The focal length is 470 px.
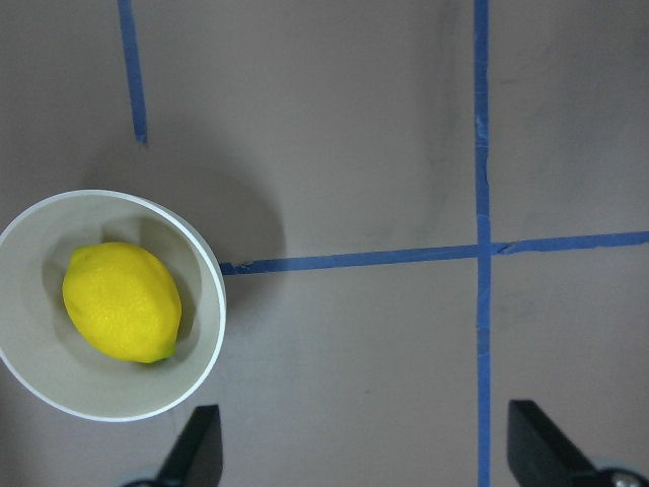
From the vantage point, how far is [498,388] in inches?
14.75

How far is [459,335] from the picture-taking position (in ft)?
1.20

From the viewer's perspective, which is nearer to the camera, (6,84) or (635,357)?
(6,84)

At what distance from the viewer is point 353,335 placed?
366 millimetres

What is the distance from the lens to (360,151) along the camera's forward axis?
339 mm

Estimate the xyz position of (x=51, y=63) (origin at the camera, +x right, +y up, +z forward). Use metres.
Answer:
(-0.196, 0.124, 0.327)

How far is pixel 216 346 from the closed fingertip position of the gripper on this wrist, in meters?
0.16

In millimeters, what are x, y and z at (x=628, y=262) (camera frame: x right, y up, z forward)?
(226, -17, 355)

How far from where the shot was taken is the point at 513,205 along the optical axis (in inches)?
13.63

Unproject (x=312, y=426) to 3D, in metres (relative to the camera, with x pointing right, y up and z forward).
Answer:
(-0.015, -0.152, 0.382)

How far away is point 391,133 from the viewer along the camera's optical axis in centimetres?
33.6

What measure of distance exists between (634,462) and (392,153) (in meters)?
0.33

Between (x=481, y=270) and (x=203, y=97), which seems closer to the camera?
(x=203, y=97)

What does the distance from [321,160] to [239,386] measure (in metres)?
0.19

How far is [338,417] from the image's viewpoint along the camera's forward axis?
1.247ft

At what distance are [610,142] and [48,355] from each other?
1.385 ft

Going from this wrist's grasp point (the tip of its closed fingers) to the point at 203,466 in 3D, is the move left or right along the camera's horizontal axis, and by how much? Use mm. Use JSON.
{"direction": "left", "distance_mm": 45}

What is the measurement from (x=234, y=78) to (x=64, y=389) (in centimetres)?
24.0

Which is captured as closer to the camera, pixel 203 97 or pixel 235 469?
pixel 203 97

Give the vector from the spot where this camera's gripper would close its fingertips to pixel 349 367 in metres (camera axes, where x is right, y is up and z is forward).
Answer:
(0.004, -0.041, 0.212)

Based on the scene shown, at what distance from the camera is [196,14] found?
1.052ft

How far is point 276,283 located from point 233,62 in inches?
6.40

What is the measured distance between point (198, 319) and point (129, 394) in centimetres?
6.8

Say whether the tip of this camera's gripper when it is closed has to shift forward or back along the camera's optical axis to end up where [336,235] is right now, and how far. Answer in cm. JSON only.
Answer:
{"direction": "forward", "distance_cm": 19.2}

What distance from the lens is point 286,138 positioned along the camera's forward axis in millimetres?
337
